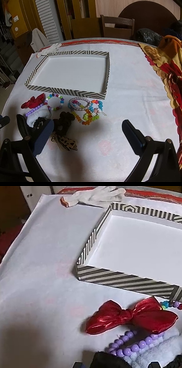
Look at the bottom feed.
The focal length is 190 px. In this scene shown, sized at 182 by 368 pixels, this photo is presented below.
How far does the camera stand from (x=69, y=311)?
0.863 feet

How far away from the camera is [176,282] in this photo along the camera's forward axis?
0.288 m

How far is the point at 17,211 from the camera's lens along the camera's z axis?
99.7 cm

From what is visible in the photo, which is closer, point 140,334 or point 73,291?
point 140,334

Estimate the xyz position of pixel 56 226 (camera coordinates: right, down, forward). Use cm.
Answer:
(-8.3, -11.9, 42.2)

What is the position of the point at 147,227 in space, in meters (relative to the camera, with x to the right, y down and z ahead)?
(0.122, -0.116, 0.399)

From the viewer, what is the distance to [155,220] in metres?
0.408

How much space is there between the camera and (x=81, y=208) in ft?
1.560

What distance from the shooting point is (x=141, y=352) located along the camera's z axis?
0.185 meters

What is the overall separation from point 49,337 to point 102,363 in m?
0.100

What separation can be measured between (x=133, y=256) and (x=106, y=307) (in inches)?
4.94

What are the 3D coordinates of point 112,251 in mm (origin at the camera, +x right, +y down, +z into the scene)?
(39, -47, 343)

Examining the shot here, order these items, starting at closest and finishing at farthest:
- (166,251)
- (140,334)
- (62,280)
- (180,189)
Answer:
(140,334) → (62,280) → (166,251) → (180,189)

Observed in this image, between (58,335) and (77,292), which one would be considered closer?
(58,335)

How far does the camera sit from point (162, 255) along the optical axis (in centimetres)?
33.4

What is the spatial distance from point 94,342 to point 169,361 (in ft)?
0.324

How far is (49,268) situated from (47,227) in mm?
142

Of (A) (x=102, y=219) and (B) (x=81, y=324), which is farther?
(A) (x=102, y=219)

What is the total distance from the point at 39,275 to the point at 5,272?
0.078 metres

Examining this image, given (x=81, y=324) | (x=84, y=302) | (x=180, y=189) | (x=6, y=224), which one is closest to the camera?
(x=81, y=324)

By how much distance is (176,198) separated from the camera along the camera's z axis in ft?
1.773

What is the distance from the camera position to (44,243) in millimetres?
381

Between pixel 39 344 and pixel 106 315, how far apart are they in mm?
99
